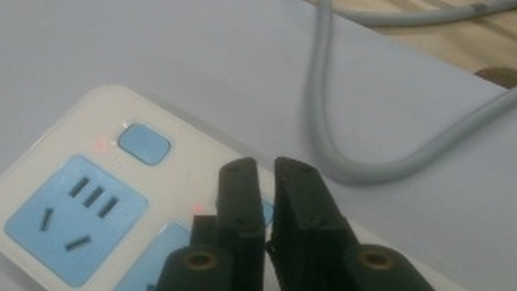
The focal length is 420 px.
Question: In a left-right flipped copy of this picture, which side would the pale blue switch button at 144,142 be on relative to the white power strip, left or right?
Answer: Left.

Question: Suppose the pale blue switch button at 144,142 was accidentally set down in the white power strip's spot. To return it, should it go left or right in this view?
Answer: Right.

